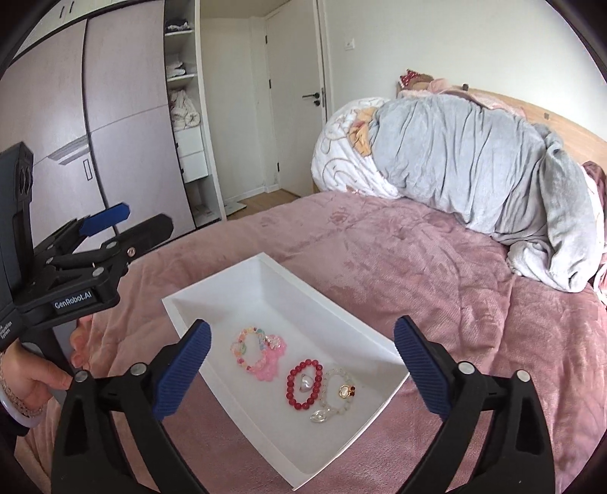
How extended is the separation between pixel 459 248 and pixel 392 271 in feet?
0.80

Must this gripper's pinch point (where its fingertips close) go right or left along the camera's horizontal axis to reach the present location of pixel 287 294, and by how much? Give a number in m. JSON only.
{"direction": "left", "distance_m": 0.024}

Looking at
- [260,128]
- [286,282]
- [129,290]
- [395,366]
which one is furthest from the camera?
[260,128]

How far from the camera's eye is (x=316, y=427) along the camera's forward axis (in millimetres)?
235

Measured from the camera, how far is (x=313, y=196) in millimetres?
780

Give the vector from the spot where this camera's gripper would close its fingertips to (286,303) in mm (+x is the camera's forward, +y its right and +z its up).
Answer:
(226, -26, -42)

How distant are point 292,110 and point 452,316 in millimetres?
2089

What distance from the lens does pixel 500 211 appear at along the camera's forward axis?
495 mm

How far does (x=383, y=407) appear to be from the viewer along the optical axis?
0.17 m

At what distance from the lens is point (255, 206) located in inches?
87.59

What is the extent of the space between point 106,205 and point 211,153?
2.763ft

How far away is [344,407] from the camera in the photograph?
256mm

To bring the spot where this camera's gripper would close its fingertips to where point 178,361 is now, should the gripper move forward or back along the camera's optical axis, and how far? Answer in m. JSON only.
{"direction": "back", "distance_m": 0.054}

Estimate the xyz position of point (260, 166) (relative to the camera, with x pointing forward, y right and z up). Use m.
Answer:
(2.420, -0.467, 0.946)

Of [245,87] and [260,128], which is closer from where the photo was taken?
[245,87]

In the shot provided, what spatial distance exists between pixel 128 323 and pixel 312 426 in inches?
15.24

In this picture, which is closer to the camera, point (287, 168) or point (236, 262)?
point (236, 262)

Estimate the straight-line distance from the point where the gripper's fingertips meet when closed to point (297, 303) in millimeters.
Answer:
205

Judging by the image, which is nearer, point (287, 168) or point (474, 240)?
point (474, 240)

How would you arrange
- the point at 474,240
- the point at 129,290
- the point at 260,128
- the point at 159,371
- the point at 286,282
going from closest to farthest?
the point at 159,371 < the point at 286,282 < the point at 129,290 < the point at 474,240 < the point at 260,128

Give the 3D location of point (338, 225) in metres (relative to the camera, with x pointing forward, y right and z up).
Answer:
(0.634, 0.096, 0.076)

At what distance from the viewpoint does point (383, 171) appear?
70.3 cm

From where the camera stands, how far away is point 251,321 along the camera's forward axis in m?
0.38

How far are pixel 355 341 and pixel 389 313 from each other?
0.16 metres

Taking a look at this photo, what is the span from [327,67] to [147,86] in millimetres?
1304

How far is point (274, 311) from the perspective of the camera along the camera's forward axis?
399mm

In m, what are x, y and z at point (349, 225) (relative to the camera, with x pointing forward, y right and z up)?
(0.635, 0.129, 0.076)
